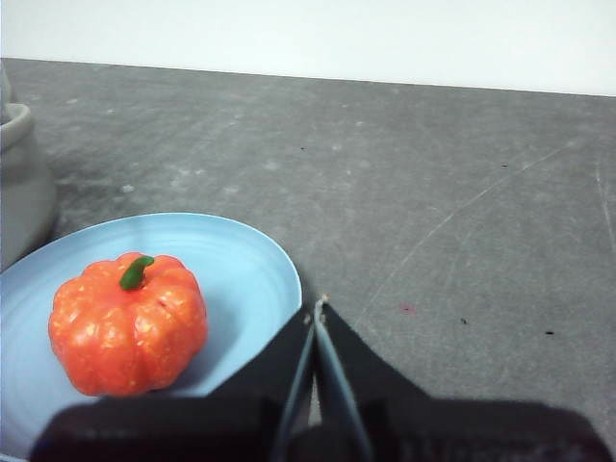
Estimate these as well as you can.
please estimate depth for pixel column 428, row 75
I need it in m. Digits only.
0.714
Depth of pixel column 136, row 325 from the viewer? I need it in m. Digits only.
0.211
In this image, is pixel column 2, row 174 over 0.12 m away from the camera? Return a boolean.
True
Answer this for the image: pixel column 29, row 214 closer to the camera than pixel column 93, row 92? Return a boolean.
True
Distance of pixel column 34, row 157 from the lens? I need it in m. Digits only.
0.294
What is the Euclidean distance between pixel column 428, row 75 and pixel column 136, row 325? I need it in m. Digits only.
0.645
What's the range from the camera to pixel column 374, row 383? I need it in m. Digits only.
0.083
